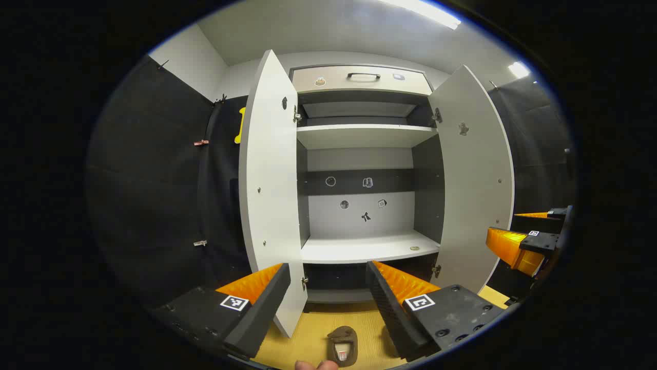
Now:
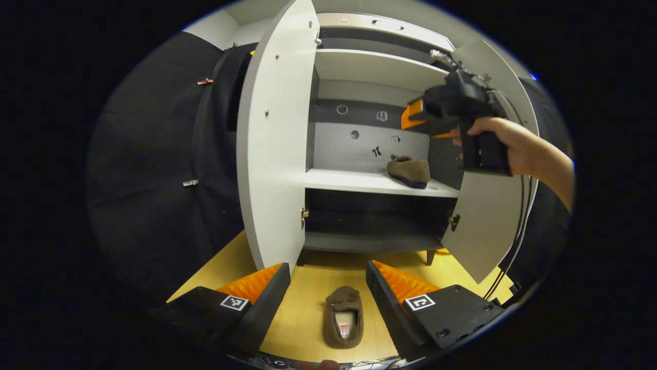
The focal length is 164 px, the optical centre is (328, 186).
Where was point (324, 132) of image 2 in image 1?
[316, 205]
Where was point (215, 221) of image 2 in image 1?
[225, 274]
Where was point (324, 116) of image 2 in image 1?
[315, 189]
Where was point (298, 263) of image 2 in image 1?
[304, 311]
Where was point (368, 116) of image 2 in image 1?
[355, 185]
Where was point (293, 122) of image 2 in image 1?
[286, 225]
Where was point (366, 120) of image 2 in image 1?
[353, 189]
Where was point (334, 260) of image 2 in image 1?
[336, 310]
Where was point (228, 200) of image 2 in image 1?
[236, 257]
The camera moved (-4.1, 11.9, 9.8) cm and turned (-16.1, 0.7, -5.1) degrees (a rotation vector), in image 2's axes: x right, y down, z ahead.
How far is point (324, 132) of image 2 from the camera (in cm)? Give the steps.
Same point in image 1: (316, 205)
Lens distortion: too large to triangulate
Depth ≈ 62.9 cm
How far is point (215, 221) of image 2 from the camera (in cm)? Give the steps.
Same point in image 1: (225, 274)
Lens distortion: too large to triangulate
Depth ≈ 85.7 cm
